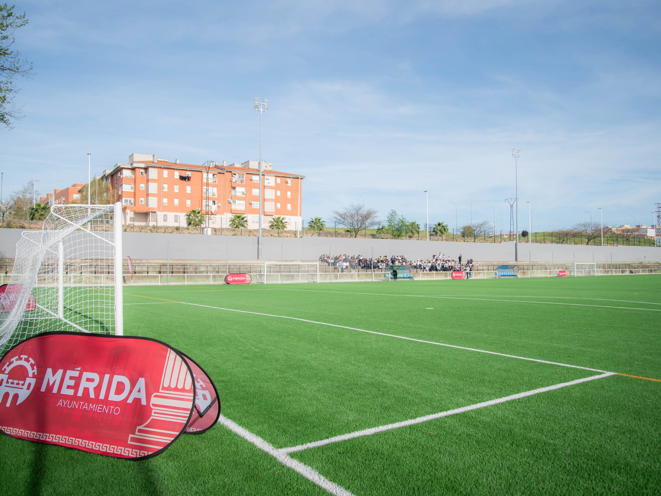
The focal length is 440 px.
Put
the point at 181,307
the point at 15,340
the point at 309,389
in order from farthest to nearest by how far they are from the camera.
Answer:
the point at 181,307 → the point at 15,340 → the point at 309,389

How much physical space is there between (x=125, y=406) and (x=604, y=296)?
21.1 metres

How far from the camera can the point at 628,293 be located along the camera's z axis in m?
21.5

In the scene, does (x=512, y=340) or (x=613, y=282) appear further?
(x=613, y=282)

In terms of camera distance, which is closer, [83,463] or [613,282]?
[83,463]

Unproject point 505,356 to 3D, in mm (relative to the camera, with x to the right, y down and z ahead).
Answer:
(2711, 1681, 6947)

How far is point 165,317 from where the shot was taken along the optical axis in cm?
1155

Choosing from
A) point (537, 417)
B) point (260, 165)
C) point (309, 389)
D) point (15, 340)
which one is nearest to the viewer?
point (537, 417)

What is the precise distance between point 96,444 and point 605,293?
76.5 feet

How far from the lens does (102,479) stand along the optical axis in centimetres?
298

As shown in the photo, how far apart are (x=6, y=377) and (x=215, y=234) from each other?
44131 mm

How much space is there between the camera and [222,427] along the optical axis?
3.95m

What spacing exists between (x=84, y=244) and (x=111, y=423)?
19.8 m

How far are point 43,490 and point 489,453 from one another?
3181 mm

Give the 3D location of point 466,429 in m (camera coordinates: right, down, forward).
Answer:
(1.19, 1.60, 3.93)

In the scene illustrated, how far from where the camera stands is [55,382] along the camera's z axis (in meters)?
3.58

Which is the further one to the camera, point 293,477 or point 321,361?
point 321,361

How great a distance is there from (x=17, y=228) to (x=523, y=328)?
40105 millimetres

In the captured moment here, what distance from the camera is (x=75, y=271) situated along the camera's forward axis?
881 inches

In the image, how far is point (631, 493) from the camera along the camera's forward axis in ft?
9.56

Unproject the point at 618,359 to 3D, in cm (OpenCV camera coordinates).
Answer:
(432, 168, 678)

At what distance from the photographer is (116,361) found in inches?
137

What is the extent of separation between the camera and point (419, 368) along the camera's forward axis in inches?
241
